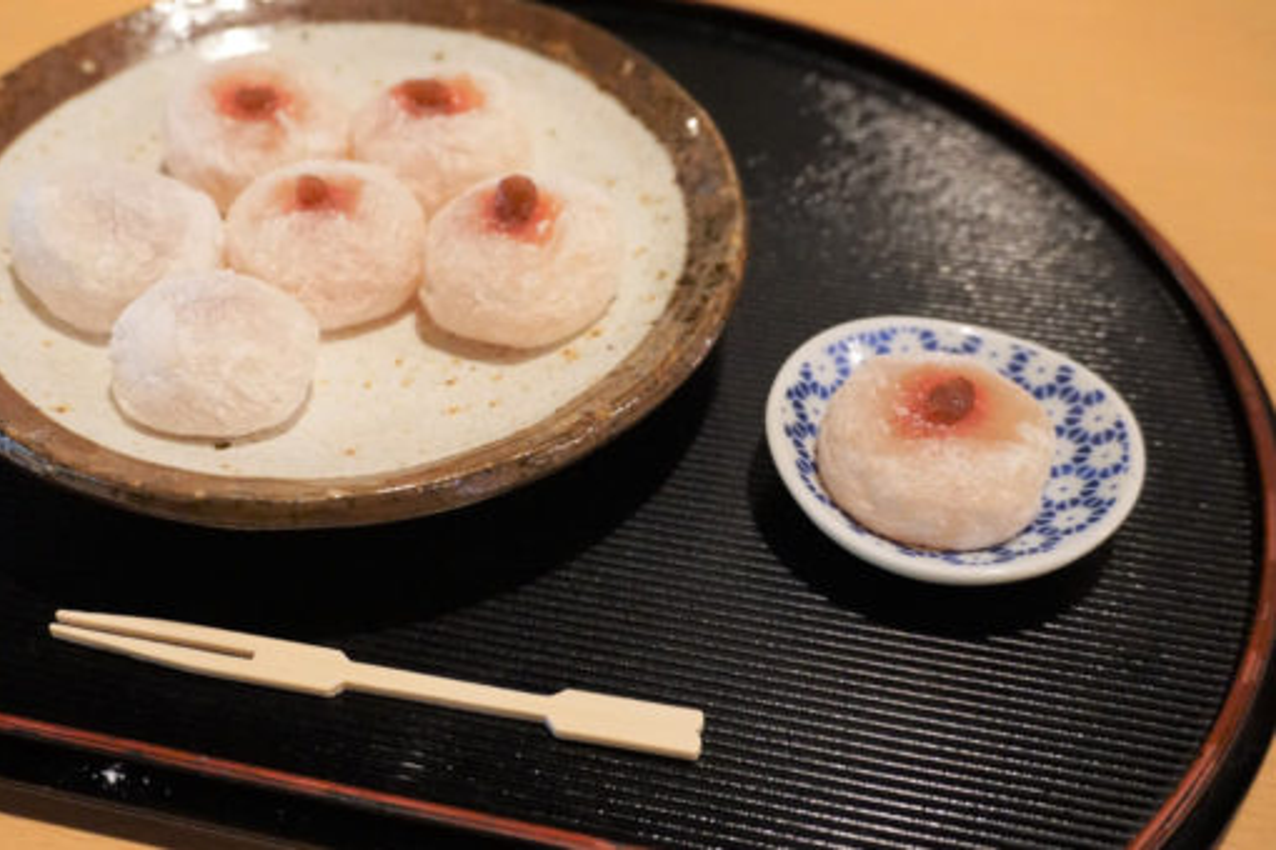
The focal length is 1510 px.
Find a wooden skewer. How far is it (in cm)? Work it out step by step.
Pixel: (384, 681)
Edge pixels: (48, 626), (699, 736)
Size in the image = √((699 − 48)² + (736 − 626)²) = 660 px
Real size ≈ 12.8 cm
Depth = focal length × real size / size in the image = 1510 × 12.8 / 660 = 29.3 cm
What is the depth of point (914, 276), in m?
0.376
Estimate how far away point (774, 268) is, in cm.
38.1
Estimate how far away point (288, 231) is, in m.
0.340
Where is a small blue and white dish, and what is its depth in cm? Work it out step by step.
Pixel: (1037, 371)
Edge pixels: (771, 396), (1142, 486)
Size in the image = √((1142 − 771)² + (486 − 396)²) = 382 px
Real size ≈ 8.0 cm
Depth = focal length × real size / size in the image = 1510 × 8.0 / 382 = 31.6 cm
